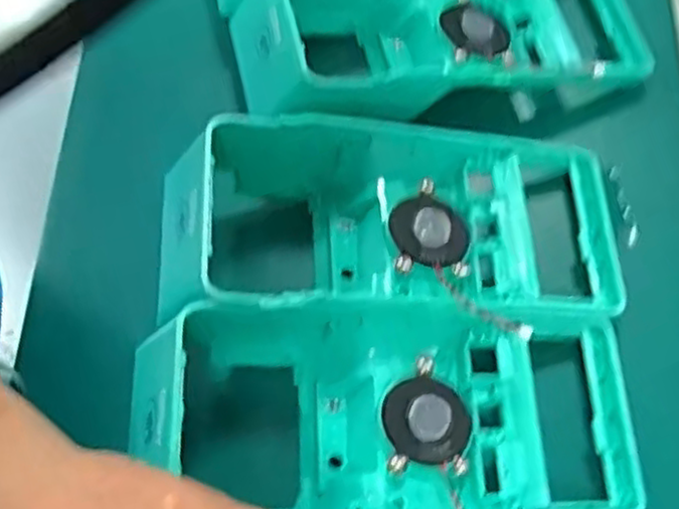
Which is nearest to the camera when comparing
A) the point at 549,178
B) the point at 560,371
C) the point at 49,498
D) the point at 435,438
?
the point at 49,498

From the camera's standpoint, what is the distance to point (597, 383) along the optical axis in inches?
11.30

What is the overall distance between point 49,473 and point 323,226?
0.549 feet

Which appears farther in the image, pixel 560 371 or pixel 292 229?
pixel 292 229

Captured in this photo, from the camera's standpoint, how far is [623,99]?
0.351 meters

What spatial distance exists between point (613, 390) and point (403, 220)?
108mm

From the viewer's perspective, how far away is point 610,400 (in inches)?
11.23

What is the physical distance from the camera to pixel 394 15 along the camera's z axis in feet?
1.192

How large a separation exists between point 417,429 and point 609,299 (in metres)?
0.098

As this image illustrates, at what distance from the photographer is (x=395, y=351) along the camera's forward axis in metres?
0.287

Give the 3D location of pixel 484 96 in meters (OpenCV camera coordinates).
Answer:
(0.072, -0.078, 0.368)

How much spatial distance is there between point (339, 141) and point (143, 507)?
6.66 inches

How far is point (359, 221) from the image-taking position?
1.069ft

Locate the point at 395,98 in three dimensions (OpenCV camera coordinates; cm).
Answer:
(2.4, -6.6, 31.9)

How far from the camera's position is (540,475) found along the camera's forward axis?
0.263m

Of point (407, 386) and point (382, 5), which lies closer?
point (407, 386)

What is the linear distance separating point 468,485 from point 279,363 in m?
0.091

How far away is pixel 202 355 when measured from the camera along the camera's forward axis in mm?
298

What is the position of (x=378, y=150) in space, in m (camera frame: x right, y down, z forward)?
(0.017, -0.044, 0.321)

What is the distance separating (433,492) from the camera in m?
0.265

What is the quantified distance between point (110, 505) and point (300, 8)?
24.9cm

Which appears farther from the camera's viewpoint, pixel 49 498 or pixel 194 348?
pixel 194 348

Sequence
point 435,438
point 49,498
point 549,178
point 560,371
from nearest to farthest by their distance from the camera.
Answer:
point 49,498, point 435,438, point 560,371, point 549,178
